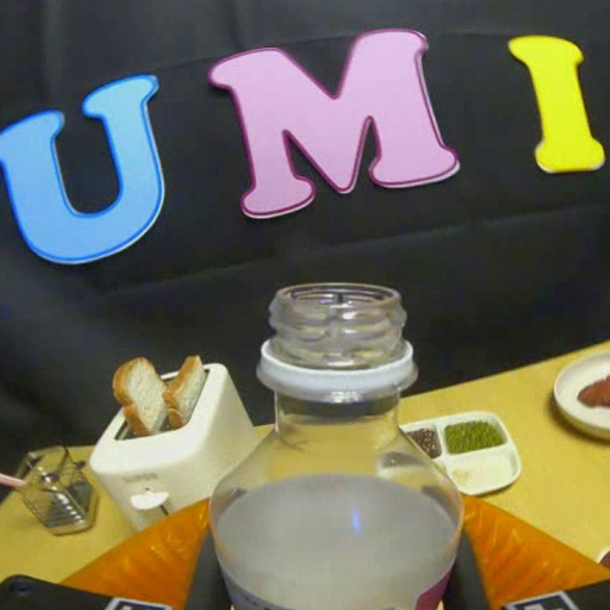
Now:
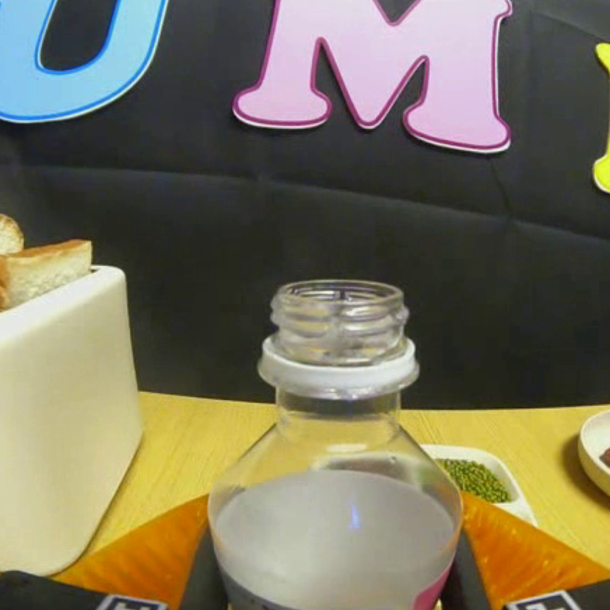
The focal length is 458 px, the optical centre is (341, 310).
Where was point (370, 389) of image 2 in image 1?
moved
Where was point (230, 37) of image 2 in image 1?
[213, 148]
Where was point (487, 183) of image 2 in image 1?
[451, 201]
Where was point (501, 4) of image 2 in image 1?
[416, 41]
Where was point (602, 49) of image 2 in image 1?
[515, 45]
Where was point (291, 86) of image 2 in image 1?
[278, 177]
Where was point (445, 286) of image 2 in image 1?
[441, 288]
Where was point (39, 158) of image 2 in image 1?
[109, 285]
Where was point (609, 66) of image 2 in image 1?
[525, 59]
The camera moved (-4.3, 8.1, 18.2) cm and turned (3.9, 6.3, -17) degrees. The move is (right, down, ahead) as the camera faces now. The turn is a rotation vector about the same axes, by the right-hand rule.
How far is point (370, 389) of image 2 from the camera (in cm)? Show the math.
Match in image 1: it moved, so can't triangulate
Depth ≈ 9.1 cm
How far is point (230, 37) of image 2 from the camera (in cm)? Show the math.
Match in image 1: (213, 148)
Lens distortion: too large to triangulate
Depth ≈ 42.6 cm
